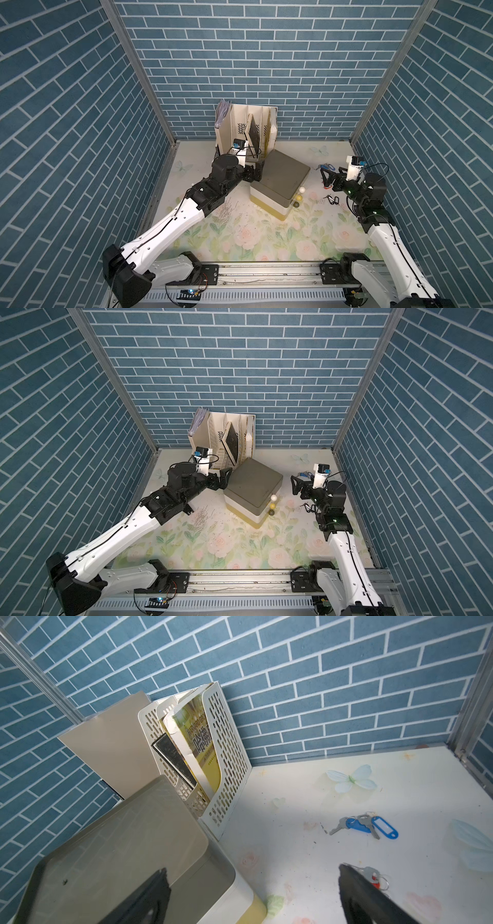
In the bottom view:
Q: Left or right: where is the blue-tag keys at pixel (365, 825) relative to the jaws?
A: Right
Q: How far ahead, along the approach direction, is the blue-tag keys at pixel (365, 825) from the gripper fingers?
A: Approximately 21.1 centimeters
